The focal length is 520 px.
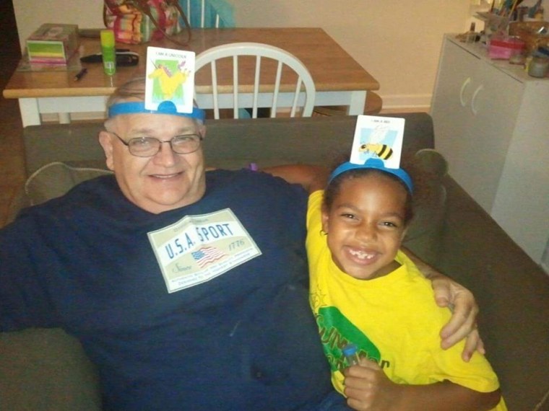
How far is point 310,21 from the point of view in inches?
154

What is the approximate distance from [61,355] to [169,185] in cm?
44

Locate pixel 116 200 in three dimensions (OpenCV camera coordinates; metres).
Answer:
(-0.38, -0.01, 1.26)

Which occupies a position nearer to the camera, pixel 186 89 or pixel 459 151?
pixel 186 89

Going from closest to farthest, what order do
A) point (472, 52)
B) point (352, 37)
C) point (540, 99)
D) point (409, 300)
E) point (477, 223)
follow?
1. point (409, 300)
2. point (477, 223)
3. point (540, 99)
4. point (472, 52)
5. point (352, 37)

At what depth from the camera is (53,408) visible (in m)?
0.95

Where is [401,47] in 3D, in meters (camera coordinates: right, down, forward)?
(1.00, -1.24, 4.12)

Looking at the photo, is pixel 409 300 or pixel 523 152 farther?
pixel 523 152

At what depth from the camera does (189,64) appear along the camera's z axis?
1233mm

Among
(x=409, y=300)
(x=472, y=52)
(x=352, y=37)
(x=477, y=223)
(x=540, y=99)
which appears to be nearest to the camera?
(x=409, y=300)

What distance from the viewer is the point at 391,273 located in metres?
1.13

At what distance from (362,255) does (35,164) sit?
100 centimetres

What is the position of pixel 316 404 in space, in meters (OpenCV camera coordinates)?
(0.10, 0.46, 1.21)

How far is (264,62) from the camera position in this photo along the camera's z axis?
235 cm

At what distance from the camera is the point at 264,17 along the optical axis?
3.82 m

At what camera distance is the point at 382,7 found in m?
3.95

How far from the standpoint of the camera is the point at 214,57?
1942mm

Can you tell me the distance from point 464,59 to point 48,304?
8.02 feet

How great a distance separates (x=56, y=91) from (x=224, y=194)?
101 centimetres

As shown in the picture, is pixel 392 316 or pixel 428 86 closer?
pixel 392 316

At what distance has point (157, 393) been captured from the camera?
3.67ft

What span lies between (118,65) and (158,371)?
149cm

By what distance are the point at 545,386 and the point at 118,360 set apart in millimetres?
876
